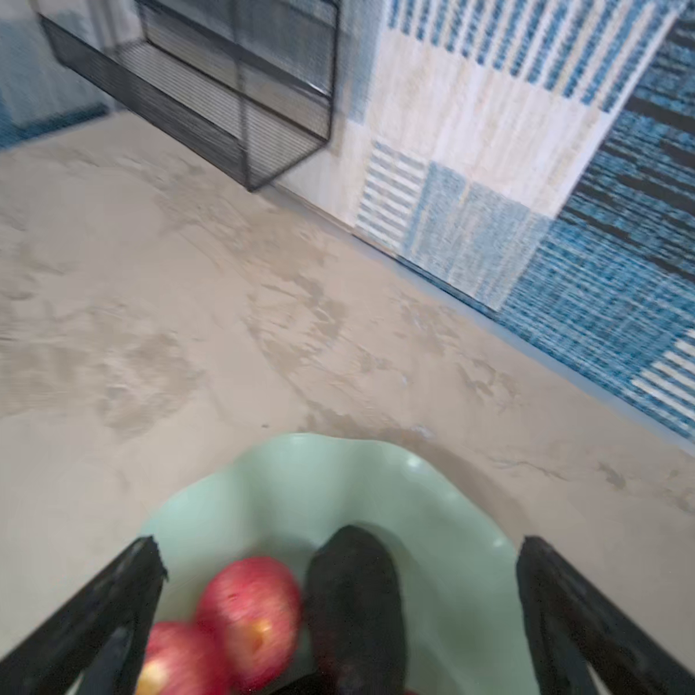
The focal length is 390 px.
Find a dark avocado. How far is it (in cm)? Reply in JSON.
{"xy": [354, 602], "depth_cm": 19.4}
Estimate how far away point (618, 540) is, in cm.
29.4
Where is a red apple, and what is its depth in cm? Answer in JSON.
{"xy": [249, 606], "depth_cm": 19.6}
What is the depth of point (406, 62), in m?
0.365
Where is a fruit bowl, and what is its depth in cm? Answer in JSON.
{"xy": [300, 486], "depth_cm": 24.4}
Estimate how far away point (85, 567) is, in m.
0.240
